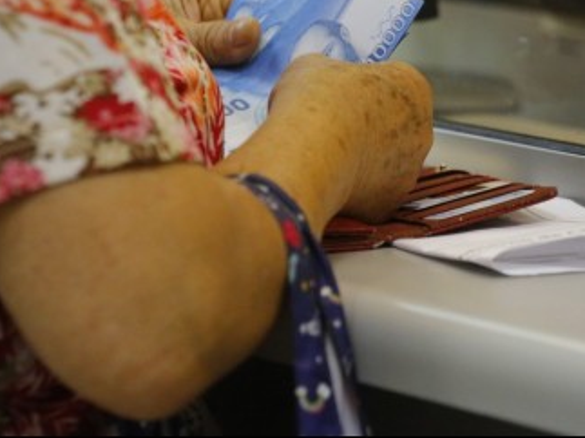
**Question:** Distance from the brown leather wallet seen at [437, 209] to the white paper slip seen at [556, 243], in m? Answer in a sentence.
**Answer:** The distance from the white paper slip seen at [556, 243] to the brown leather wallet seen at [437, 209] is 0.088 m.

